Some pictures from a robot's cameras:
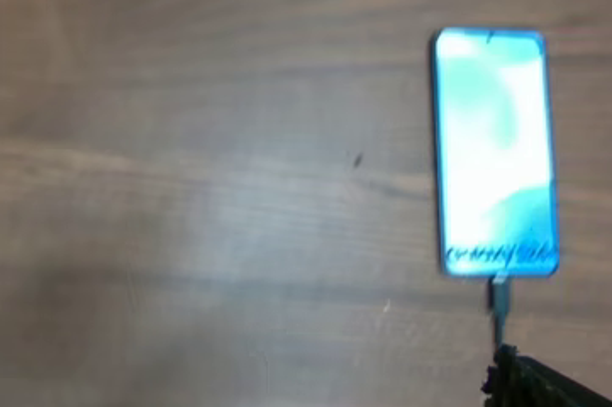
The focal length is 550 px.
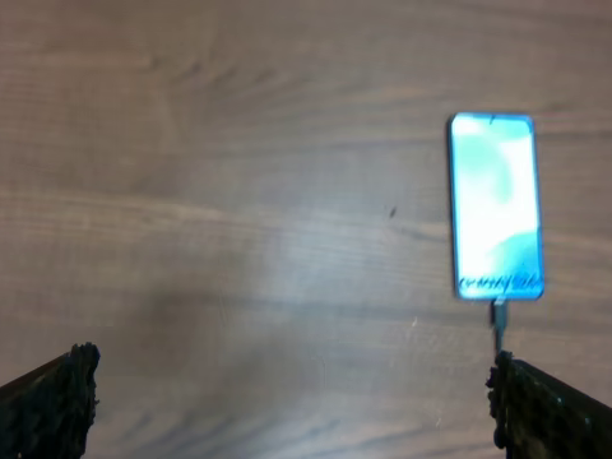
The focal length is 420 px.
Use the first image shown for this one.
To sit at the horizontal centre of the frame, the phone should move left.
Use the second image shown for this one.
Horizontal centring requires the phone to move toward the left.
